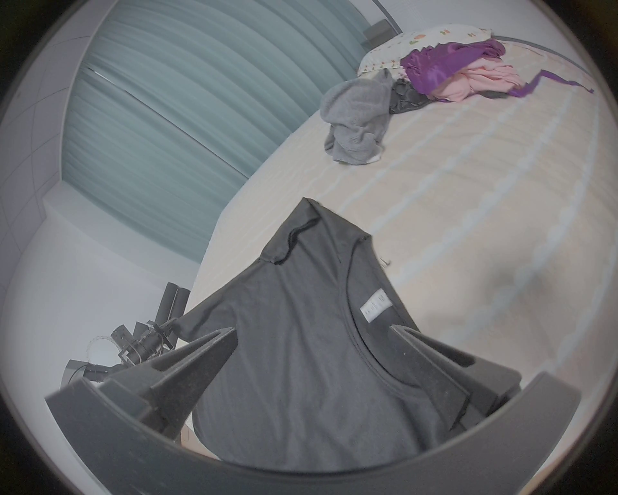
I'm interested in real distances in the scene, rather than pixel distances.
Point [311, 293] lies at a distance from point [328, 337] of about 2.6 inches.
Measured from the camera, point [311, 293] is 9.1 inches away.
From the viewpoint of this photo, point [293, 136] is 34.7 inches away.
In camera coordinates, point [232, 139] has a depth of 47.3 inches.
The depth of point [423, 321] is 5.0 inches.
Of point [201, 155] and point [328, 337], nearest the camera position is point [328, 337].
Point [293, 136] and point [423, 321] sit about 42.0 inches from each other.
